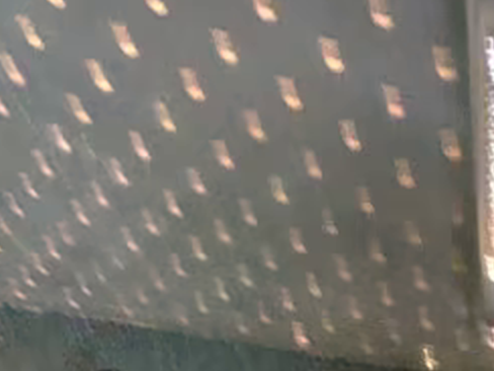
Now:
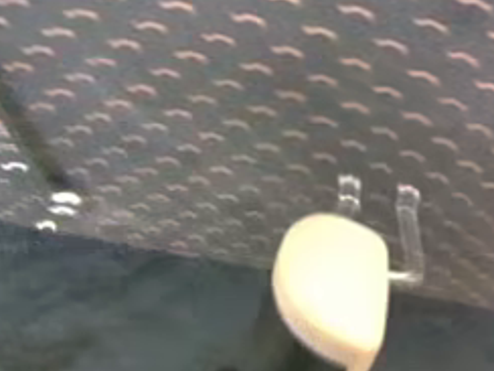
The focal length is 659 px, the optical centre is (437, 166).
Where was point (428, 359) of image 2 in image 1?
out of view
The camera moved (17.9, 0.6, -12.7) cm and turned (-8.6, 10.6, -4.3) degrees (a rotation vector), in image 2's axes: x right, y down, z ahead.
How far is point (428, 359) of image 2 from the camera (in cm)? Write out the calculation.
Match in image 1: out of view, so can't triangulate
Estimated depth ≈ 38.2 cm
